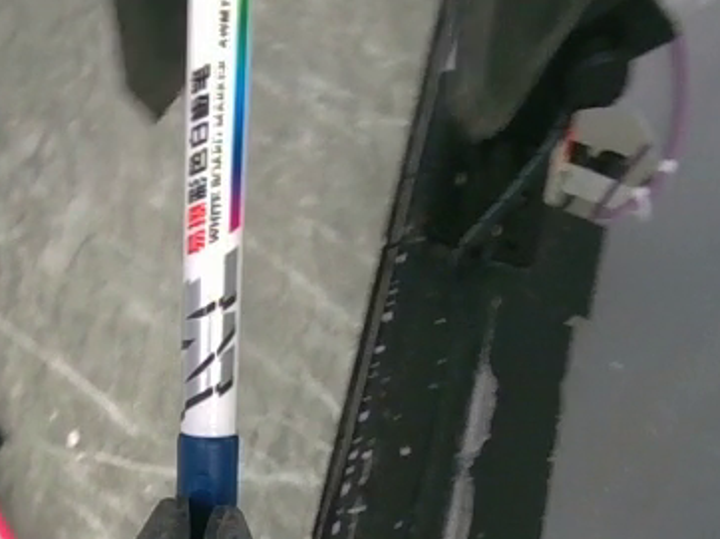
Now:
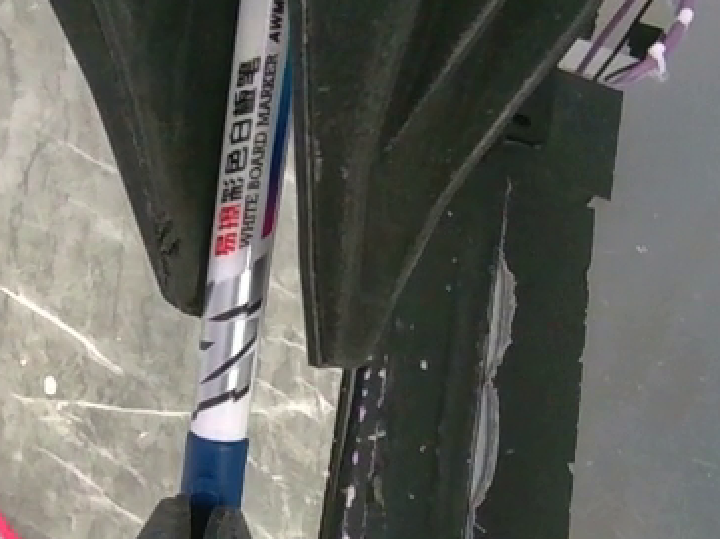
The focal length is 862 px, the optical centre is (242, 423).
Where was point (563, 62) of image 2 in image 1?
[551, 195]
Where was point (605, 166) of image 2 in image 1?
[586, 290]
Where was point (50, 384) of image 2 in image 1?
[73, 438]
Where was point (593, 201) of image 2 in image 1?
[573, 320]
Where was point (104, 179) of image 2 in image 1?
[137, 271]
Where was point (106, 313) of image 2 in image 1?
[128, 381]
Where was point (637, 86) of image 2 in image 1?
[620, 224]
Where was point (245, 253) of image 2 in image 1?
moved
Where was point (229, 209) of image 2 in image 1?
moved
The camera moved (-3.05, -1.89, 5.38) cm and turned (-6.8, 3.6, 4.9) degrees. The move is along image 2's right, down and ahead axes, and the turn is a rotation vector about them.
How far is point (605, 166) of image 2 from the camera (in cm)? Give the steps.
Match in image 1: (586, 290)
Lens distortion: small
Without the rotation = (586, 290) rotated by (6.8, -3.6, -4.9) degrees = (516, 160)
Shift in x = 516 - 605 = -89 px
Pixels from centre = 516 - 242 = 274 px
Depth = (focal length * move right - pixels from centre * move ahead) / shift = (862 * (-3.05) - 274 * 5.38) / (-89) = (-2629.1 - 1474.12) / (-89) = -4103.22 / (-89) = 46.1 cm
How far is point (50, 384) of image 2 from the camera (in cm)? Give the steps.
Match in image 1: (73, 438)
Lens distortion: small
Without the rotation = (73, 438) rotated by (6.8, -3.6, -4.9) degrees = (13, 352)
Shift in x = 13 - 50 = -37 px
Pixels from centre = 13 - 242 = -229 px
Depth = (focal length * move right - pixels from centre * move ahead) / shift = (862 * (-3.05) - (-229) * 5.38) / (-37) = (-2629.1 - (-1232.02)) / (-37) = -1397.08 / (-37) = 37.8 cm
